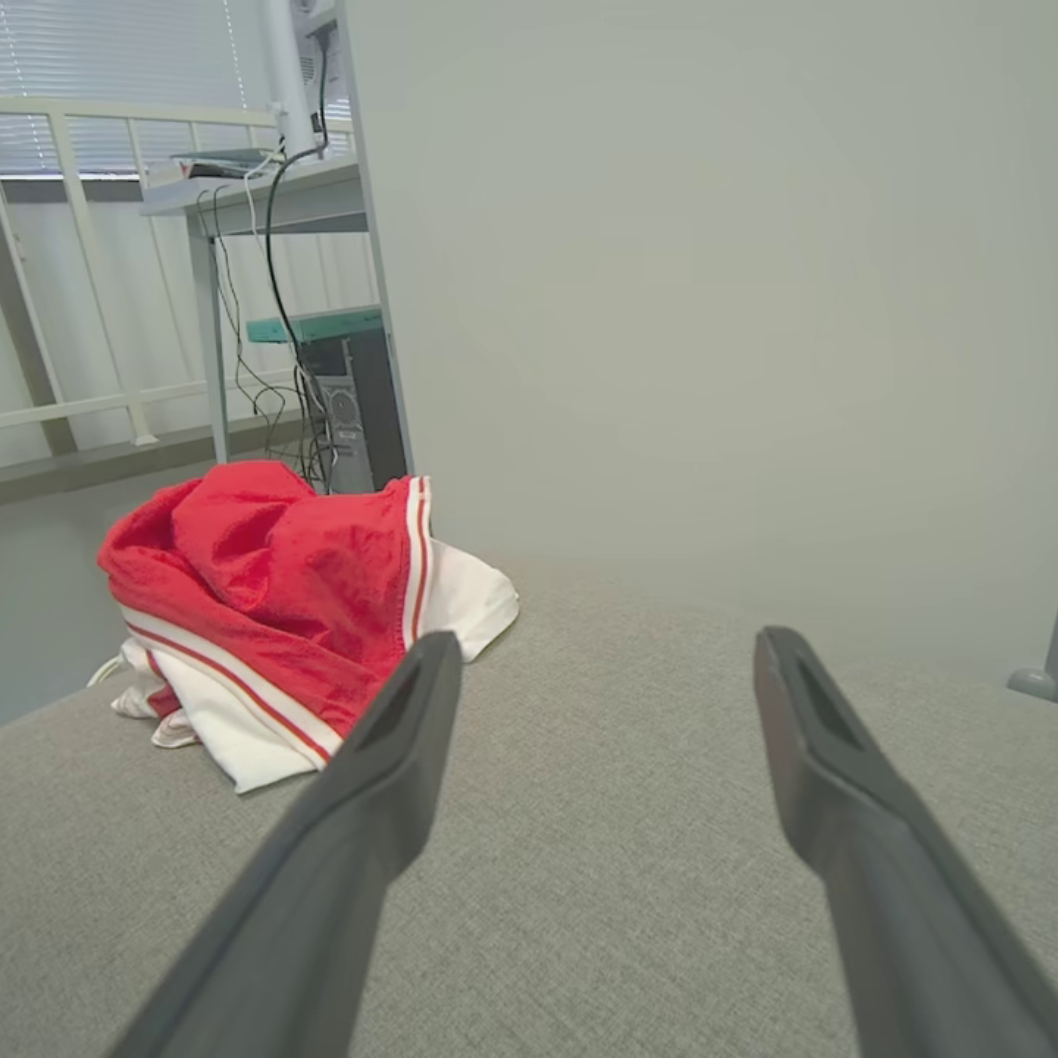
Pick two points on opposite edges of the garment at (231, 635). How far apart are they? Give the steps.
Actual size ≈ 22.1 cm
Edges: (118, 715), (430, 496)
Size in pixels = √((430 - 118)² + (715 - 496)²) = 381 px
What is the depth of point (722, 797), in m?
0.316
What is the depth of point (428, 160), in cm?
97.2
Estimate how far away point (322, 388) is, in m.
1.907
